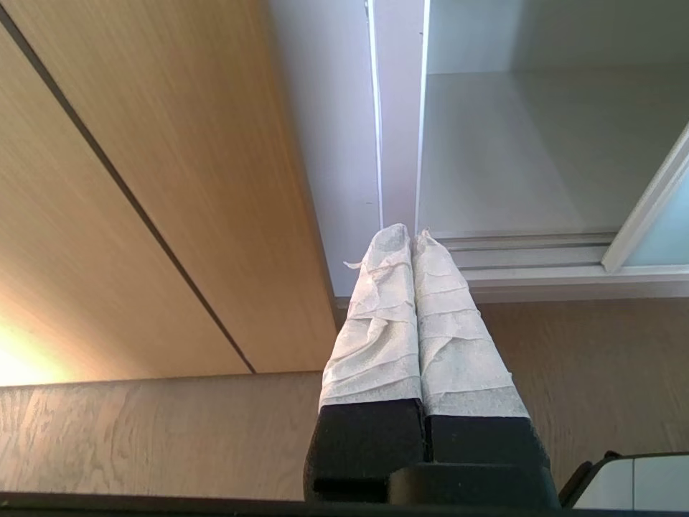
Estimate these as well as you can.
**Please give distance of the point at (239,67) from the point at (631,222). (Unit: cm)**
65.6

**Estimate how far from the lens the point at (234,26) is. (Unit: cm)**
29.6

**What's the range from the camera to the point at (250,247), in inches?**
19.6

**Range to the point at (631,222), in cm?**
71.2

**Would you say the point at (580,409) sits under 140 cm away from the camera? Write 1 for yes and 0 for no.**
1

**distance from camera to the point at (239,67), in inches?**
12.6

